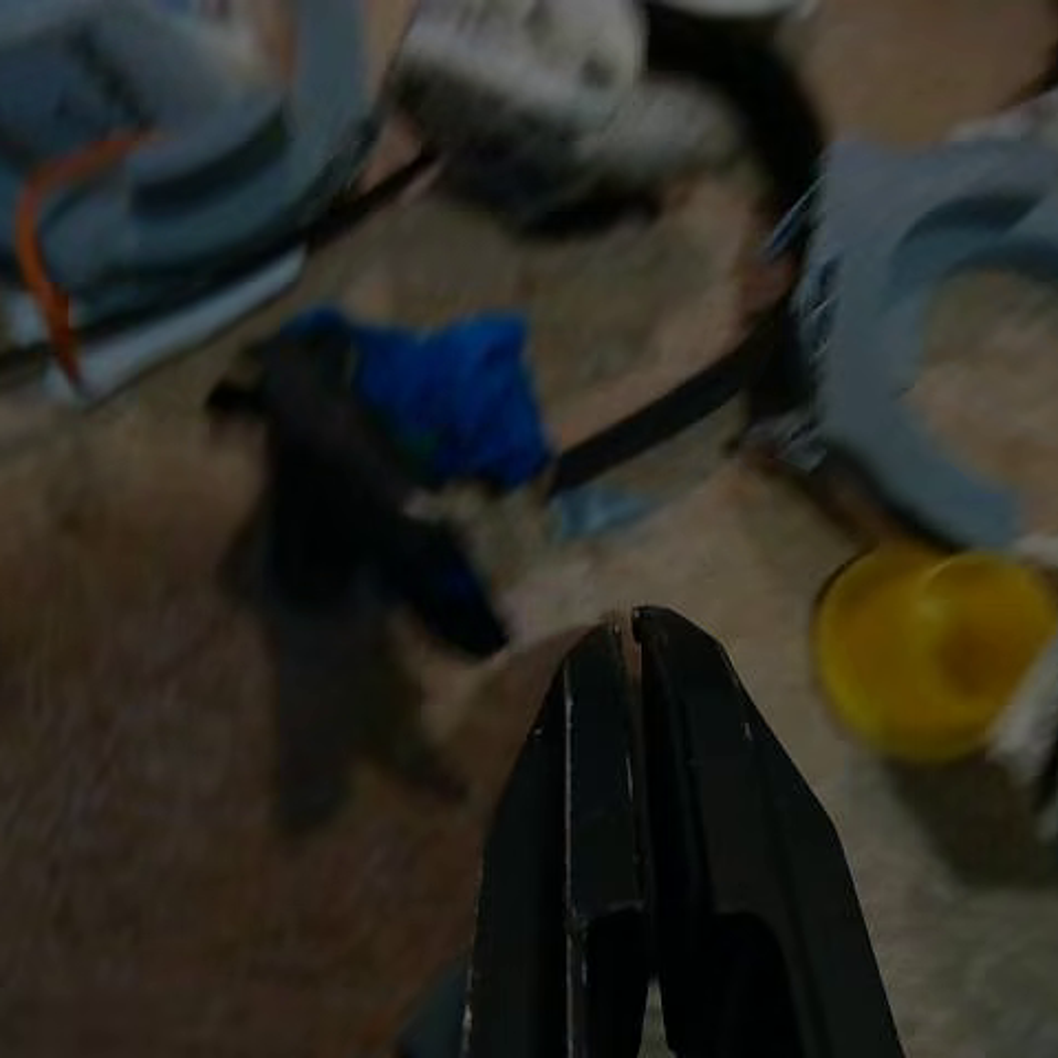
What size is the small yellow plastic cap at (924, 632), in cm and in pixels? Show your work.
Physical span ≈ 2.8 cm
Edges: (860, 737), (972, 555)
Span in pixels = sqrt((972 - 860)^2 + (737 - 555)^2) = 214 px
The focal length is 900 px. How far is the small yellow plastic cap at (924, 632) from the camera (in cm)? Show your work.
Depth = focal length * physical span / span in pixels = 900 * 2.8 / 214 = 11.8 cm
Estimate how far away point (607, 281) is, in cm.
13.3
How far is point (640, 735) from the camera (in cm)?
8.7
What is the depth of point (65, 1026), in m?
0.097
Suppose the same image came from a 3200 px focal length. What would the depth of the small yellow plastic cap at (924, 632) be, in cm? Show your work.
Depth = focal length * physical span / span in pixels = 3200 * 2.8 / 214 = 41.9 cm
